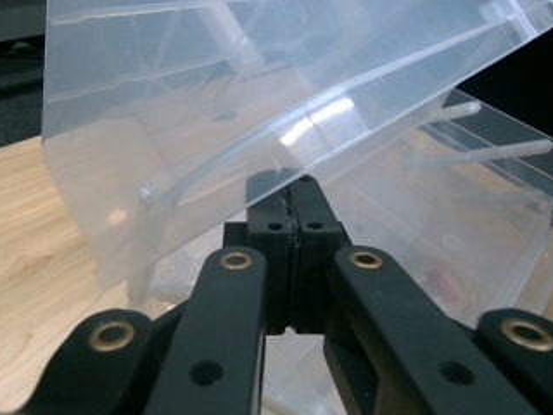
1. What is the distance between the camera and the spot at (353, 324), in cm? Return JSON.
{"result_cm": 6.8}
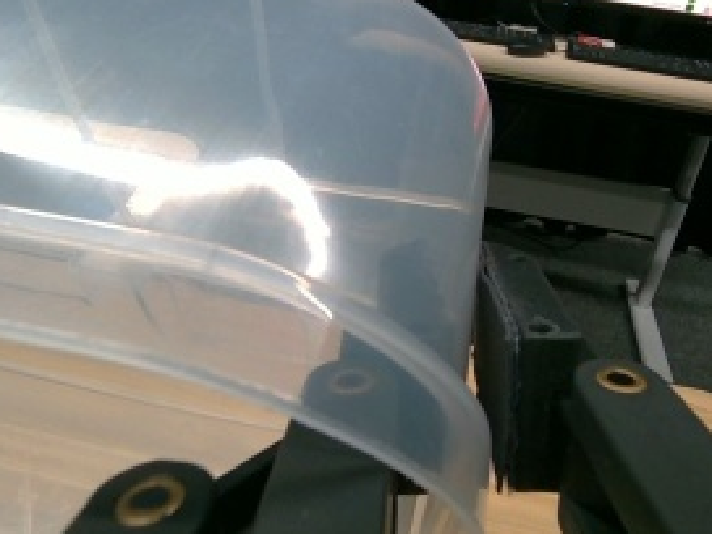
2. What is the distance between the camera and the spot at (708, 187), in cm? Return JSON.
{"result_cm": 187.5}
